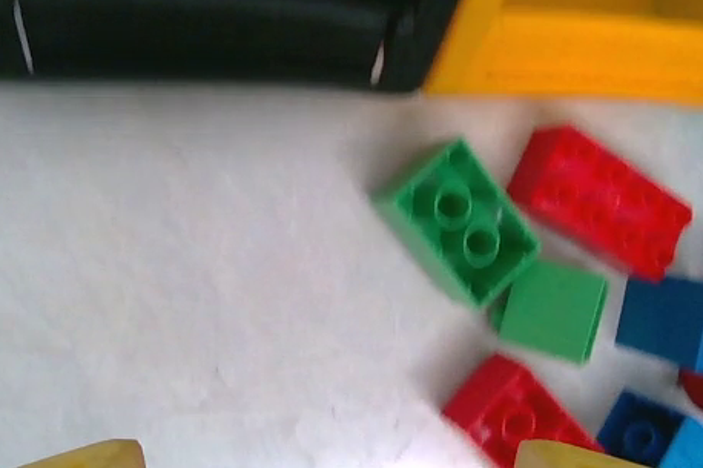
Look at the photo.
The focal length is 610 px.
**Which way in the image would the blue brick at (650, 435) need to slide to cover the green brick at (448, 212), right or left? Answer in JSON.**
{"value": "left"}

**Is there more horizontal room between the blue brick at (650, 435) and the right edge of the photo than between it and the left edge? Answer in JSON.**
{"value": "no"}

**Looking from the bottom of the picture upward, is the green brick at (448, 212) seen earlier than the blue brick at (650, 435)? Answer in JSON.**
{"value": "no"}

